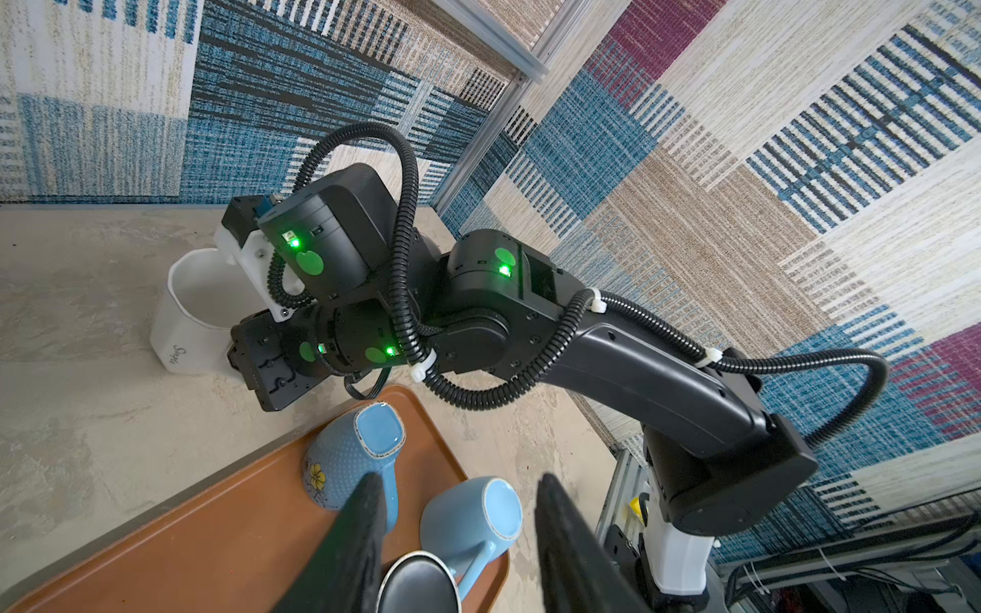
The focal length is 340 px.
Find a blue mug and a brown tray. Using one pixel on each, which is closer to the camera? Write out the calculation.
Blue mug: pixel (471, 518), depth ≈ 35.3 cm
Brown tray: pixel (219, 556), depth ≈ 29.1 cm
Depths: 29.1 < 35.3
Closer to the camera: brown tray
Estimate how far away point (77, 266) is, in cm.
35.1
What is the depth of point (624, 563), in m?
0.512
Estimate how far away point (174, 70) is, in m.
0.376
